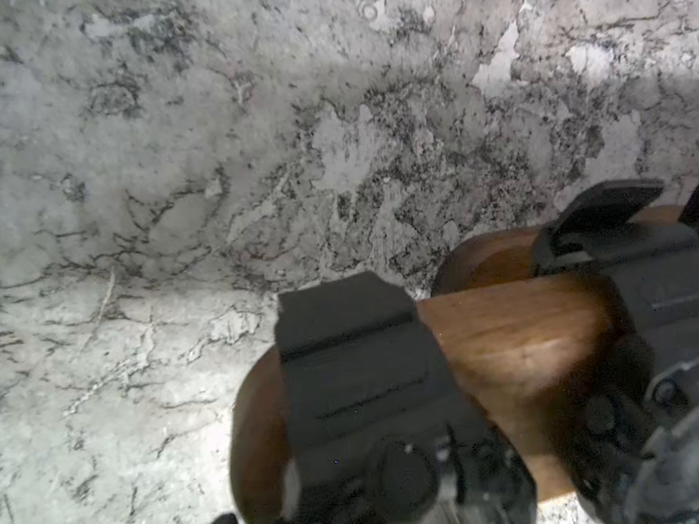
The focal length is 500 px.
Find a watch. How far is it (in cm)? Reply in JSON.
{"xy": [393, 519], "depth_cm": 7.7}
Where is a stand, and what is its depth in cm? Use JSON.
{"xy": [517, 331], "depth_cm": 10.6}
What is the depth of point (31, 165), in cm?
14.6
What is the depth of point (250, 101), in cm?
15.9
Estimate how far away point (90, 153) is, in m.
0.149
